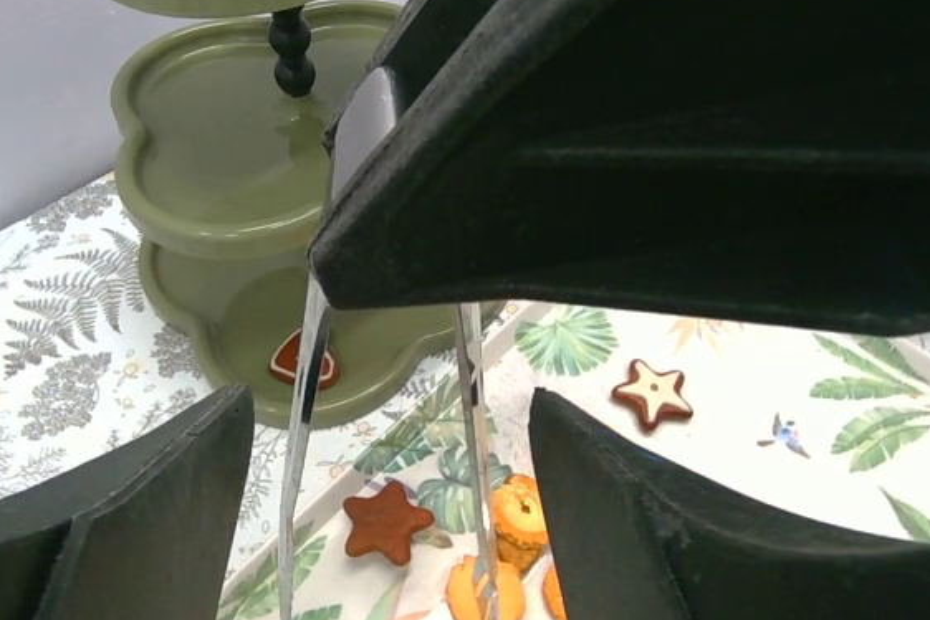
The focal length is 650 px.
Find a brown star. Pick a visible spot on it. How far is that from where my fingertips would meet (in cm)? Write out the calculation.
Where the fingertips would meet: pixel (391, 403), depth ≈ 14.9 cm
Brown star: pixel (386, 518), depth ≈ 36.6 cm
Forward = object depth - fingertip depth = 36.6 - 14.9 = 21.7 cm
Right of the fingertips ≈ -0.5 cm
Down from the fingertips ≈ 9.1 cm
Distance = √(forward² + right² + down²) = √(21.7² + (-0.5)² + 9.1²) = 23.5 cm
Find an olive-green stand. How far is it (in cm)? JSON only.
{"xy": [224, 162], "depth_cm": 36.0}
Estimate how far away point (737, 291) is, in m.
0.081
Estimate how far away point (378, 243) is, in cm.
8.7
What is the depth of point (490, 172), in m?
0.077
